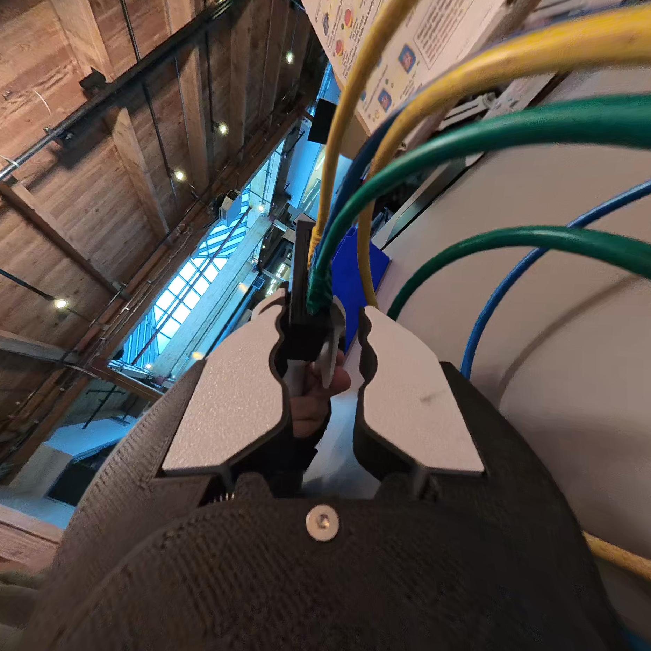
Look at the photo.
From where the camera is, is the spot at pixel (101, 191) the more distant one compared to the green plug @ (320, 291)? yes
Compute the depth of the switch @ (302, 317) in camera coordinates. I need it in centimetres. 16.0
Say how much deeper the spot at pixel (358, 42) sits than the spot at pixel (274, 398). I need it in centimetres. 35.9
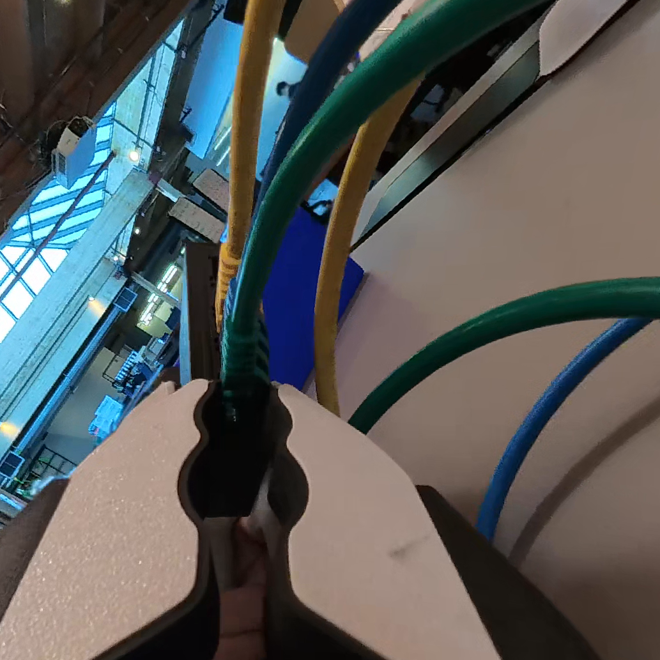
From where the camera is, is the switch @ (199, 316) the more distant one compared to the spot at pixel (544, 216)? no
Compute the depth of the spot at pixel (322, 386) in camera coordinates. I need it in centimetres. 14.5
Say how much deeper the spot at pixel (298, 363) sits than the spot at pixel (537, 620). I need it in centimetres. 41.6
